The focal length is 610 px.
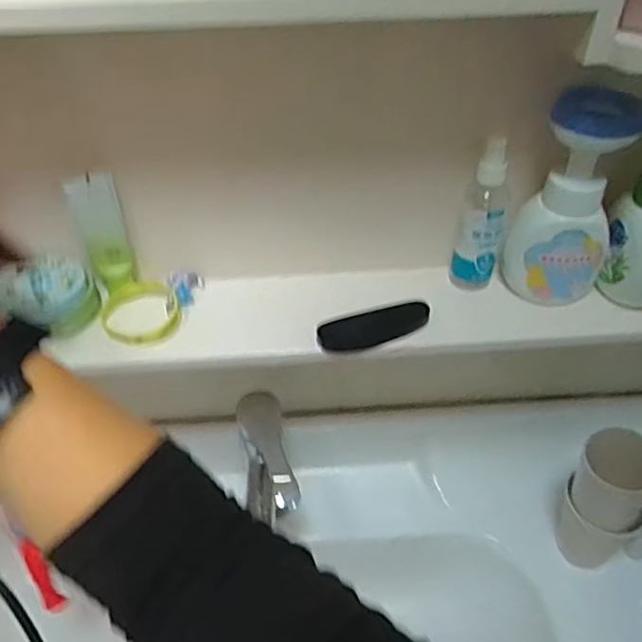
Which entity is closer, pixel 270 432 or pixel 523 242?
pixel 523 242

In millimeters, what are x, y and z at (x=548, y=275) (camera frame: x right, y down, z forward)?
(189, -38, 505)

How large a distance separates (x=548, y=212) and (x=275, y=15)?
270mm

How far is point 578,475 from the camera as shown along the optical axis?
57.0 cm

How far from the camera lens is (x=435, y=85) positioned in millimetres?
490

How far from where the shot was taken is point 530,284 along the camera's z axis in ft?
1.695

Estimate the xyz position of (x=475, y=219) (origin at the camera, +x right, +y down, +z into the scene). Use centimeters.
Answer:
(12.8, -8.4, 50.0)

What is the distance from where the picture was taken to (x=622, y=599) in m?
0.665

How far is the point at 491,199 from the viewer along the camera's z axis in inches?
19.31

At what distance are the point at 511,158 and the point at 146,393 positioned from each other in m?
0.440

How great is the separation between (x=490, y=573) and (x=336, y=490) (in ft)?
0.652

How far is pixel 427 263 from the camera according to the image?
0.564 meters

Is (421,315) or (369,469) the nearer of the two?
(421,315)

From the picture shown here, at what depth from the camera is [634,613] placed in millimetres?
656

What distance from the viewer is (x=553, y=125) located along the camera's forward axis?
45.6 centimetres

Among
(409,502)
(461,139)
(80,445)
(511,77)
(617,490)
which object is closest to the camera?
(80,445)

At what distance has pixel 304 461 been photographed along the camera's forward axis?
741 millimetres

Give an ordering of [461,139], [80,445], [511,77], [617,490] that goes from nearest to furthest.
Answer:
[80,445]
[511,77]
[461,139]
[617,490]

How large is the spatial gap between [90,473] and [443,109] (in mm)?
380

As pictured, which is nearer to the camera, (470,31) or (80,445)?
(80,445)

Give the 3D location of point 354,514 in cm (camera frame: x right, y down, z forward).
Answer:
(4.1, 23.8, 74.6)

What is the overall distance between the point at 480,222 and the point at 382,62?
0.165 m

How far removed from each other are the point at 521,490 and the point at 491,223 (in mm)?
392
